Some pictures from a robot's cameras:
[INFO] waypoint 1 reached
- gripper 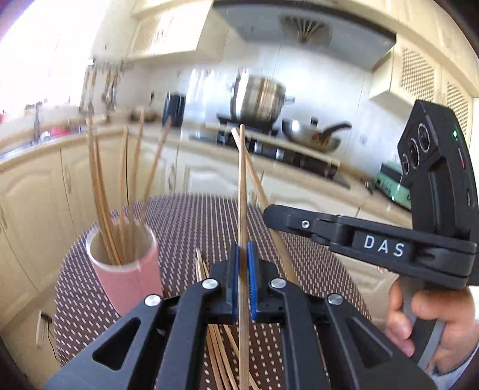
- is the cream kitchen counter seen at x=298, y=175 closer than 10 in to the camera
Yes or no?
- no
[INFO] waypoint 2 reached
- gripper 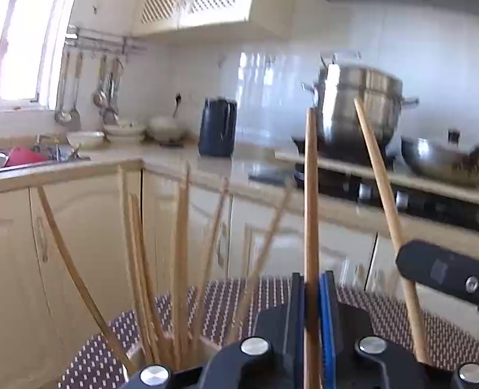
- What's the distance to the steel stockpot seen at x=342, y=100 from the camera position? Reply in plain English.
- Along the camera's viewing axis, the steel stockpot seen at x=342, y=100 is 34.4 in out.
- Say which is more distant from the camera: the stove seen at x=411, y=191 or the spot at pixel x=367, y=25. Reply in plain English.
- Between the stove seen at x=411, y=191 and the spot at pixel x=367, y=25, the object deeper in the scene is the spot at pixel x=367, y=25.
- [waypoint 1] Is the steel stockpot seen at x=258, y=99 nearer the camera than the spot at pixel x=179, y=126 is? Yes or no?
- yes
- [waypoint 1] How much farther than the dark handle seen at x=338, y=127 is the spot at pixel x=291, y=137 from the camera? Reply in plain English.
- Along the optical axis, the spot at pixel x=291, y=137 is offset behind the dark handle seen at x=338, y=127 by 9.7 in.
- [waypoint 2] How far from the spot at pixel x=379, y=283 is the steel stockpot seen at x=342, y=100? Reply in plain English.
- From the steel stockpot seen at x=342, y=100 to the spot at pixel x=379, y=283 it is 20.5 in.
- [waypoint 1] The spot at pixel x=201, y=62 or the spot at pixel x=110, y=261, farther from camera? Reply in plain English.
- Of the pair the spot at pixel x=201, y=62 and the spot at pixel x=110, y=261, the one farther out is the spot at pixel x=201, y=62.
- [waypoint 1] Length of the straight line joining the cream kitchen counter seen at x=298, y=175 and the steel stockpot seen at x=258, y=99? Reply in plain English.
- The 3D distance between the cream kitchen counter seen at x=298, y=175 and the steel stockpot seen at x=258, y=99 comes to 17.2 in.
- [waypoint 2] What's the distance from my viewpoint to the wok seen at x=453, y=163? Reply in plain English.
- The wok seen at x=453, y=163 appears at a camera distance of 26.9 in.
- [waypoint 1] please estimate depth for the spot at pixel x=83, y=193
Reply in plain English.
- The camera is separated from the spot at pixel x=83, y=193 by 27.3 in.
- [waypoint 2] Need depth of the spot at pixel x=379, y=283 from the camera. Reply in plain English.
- The distance from the camera to the spot at pixel x=379, y=283 comes out to 27.1 in.
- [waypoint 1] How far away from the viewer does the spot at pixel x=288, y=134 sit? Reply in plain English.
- Seen from the camera, the spot at pixel x=288, y=134 lies at a depth of 32.2 in.
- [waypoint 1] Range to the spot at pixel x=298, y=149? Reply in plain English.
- Judging by eye, the spot at pixel x=298, y=149 is 29.4 in from the camera.
